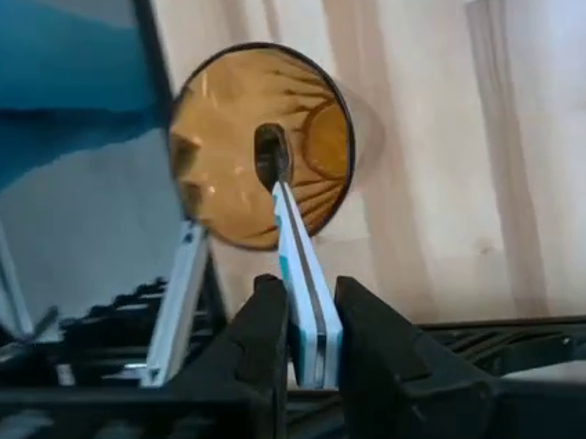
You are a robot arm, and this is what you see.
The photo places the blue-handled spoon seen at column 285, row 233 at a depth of 12.9cm.
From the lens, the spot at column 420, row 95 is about 31.2cm away.
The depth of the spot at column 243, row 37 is 34.9cm.
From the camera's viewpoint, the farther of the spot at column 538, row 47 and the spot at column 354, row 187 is the spot at column 354, row 187.
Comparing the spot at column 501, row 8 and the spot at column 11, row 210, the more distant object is the spot at column 11, row 210.
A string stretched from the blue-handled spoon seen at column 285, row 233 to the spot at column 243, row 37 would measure 26.7cm.
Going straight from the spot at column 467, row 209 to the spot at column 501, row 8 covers 12.8cm.
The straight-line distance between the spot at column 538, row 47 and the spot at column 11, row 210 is 190.6cm.
